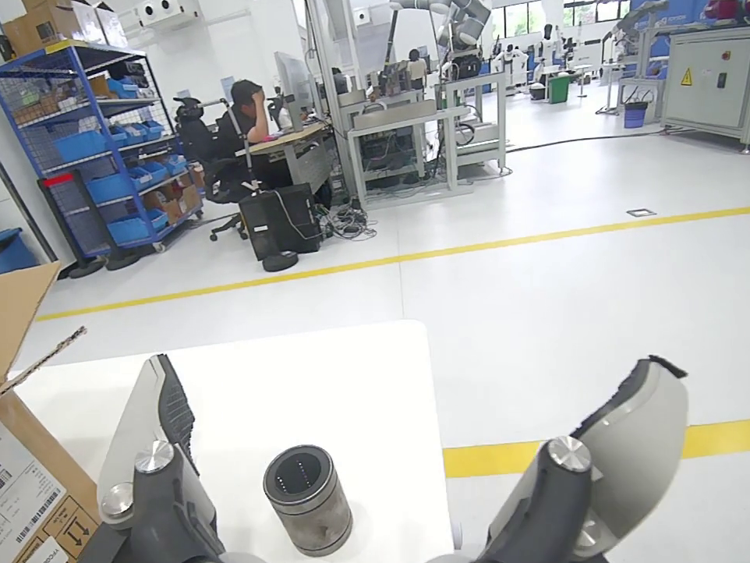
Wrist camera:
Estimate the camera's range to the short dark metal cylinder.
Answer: Roughly 25.1 cm
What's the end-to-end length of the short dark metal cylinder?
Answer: Roughly 8.1 cm
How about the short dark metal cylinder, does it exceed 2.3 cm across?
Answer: Yep
